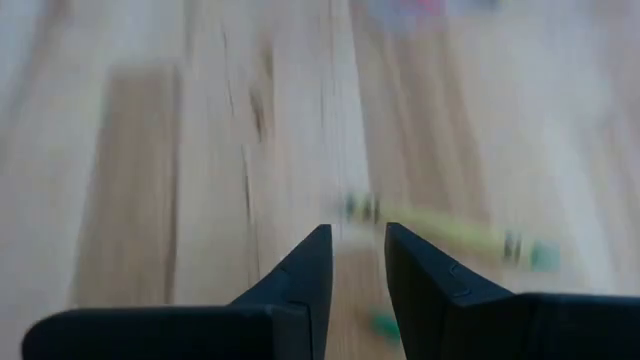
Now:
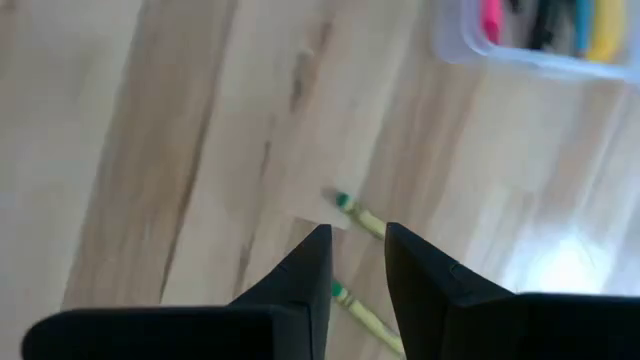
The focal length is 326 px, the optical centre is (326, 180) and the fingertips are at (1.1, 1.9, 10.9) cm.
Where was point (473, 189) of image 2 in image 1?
[517, 140]
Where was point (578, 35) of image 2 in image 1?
out of view
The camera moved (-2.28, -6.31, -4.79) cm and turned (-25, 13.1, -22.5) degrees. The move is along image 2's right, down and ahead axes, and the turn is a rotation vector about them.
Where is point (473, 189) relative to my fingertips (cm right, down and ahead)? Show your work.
In image 1: (517, 140)
Lens distortion: small
With the camera's turn undone = (517, 140) rotated by (25, -13.1, 22.5) degrees = (470, 62)
Parallax in y = 62 - 189 = -127 px
Pixels from centre = 62 - 180 = -118 px
Depth = (focal length * move down - pixels from centre * move ahead) / parallax = (326 * (-6.31) - (-118) * (-4.79)) / (-127) = (-2057.06 - 565.22) / (-127) = -2622.28 / (-127) = 20.6 cm
Right of the camera = (x - centre x) * depth / focal length = (473 - 326) * 20.6 / 326 = 9.3 cm
Down from the camera = (y - centre y) * depth / focal length = (189 - 180) * 20.6 / 326 = 0.6 cm
From the fingertips = (right, down, depth) - fingertips = (9.3, 0.6, 20.6) - (1.1, 1.9, 10.9) = (8.2, -1.3, 9.7) cm
Between the fingers? no
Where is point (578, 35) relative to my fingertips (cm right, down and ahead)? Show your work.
In image 1: out of view, so can't triangulate
Depth ≈ 18.9 cm
Right of the camera ≈ 14.8 cm
Down from the camera ≈ -8.6 cm
From the fingertips = (right, down, depth) - fingertips = (14.8, -8.6, 18.9) - (1.1, 1.9, 10.9) = (13.7, -10.5, 8.0) cm
Between the fingers? no
